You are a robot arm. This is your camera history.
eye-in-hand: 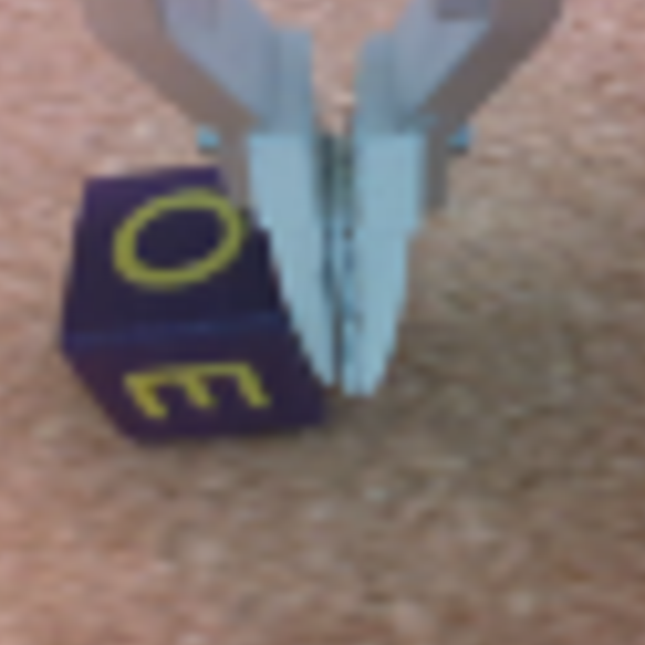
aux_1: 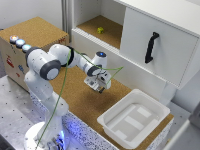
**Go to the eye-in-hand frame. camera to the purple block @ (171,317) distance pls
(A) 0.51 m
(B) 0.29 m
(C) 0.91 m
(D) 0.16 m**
D

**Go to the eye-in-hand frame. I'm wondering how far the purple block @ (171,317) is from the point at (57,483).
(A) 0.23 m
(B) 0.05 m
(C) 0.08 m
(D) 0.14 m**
B

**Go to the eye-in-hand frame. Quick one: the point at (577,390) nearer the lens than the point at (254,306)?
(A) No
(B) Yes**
A

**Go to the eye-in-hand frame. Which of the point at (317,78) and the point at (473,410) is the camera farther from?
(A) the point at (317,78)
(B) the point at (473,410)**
A

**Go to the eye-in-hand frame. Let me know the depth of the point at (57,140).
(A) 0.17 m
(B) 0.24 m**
B

